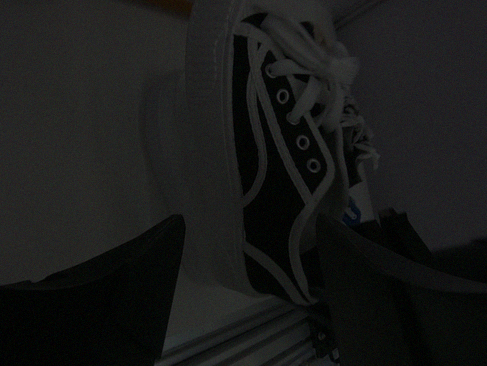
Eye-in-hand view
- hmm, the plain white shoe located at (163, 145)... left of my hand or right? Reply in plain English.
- Going by the photo, left.
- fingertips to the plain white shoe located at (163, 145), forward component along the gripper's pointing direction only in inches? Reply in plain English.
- Estimated 6.9 in.
